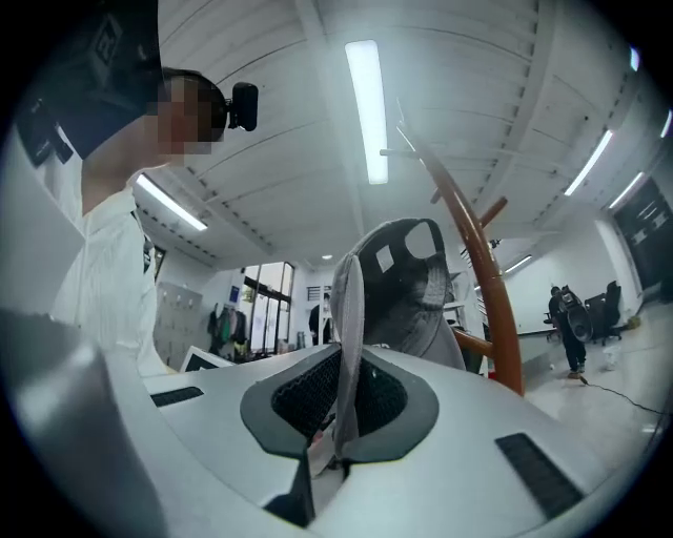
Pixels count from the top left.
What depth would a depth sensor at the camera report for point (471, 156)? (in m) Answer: 1.28 m
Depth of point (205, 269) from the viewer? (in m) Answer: 3.28 m
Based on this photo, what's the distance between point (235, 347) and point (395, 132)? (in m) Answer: 5.59 m
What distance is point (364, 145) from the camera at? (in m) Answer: 1.06 m
